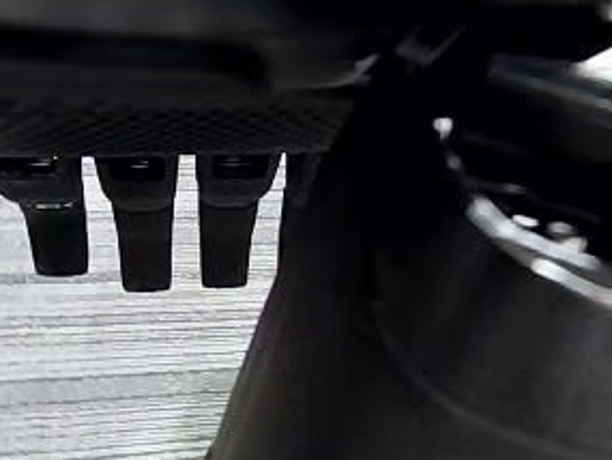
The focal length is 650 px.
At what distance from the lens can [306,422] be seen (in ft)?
0.260

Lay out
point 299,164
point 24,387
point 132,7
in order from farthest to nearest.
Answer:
point 24,387 → point 299,164 → point 132,7

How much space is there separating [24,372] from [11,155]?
0.504 metres

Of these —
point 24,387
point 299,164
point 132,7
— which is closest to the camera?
point 132,7

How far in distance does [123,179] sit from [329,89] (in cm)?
6.6

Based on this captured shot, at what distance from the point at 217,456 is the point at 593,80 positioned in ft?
0.241

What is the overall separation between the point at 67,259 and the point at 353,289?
106mm

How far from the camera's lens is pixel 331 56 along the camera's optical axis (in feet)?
0.218

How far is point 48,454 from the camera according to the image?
0.531 meters

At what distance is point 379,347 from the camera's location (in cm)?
7.2

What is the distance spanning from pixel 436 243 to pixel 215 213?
92 millimetres

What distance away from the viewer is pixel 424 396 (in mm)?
69

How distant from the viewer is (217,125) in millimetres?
86

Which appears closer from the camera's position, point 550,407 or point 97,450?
point 550,407

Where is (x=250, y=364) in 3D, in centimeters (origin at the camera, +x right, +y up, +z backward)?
(-0.8, -2.0, -9.7)

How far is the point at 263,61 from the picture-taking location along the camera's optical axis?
6.5 cm

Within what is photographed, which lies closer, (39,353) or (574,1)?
(574,1)

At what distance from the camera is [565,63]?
68 mm

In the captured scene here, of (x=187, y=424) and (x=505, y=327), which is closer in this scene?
(x=505, y=327)

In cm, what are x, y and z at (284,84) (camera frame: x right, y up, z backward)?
(-0.3, 1.6, -7.3)

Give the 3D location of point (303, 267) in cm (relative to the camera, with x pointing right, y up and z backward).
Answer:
(-0.1, -0.5, -8.6)

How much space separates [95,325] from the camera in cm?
57.3

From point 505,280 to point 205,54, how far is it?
0.036 m
